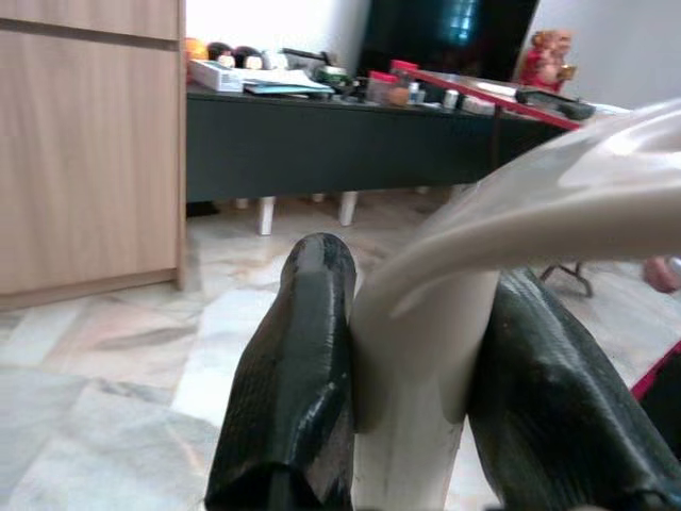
**camera to the spot at x=615, y=119 distance pls
Measure in cm.**
Approx. 6.6 cm

**Can you tell how far the spot at x=444, y=463 is from the camera in cm?**
Approx. 8.6 cm

**What is the distance between the spot at x=182, y=106 and the spot at x=183, y=126, measured point to point in cm?**
Approx. 4.6 cm

**Give an estimate of the distance between the spot at x=86, y=224 and the spot at x=490, y=180. Measure in cm.**
Approx. 118.1 cm

**In this picture, how far from the camera is the spot at x=86, y=224 in cm?**
Approx. 105.0 cm

**How much depth separates the spot at x=422, y=452 from the spot at x=182, y=106 in cm?**
Approx. 95.2 cm

**distance from camera to the spot at x=490, y=180 in cm?**
Approx. 6.4 cm

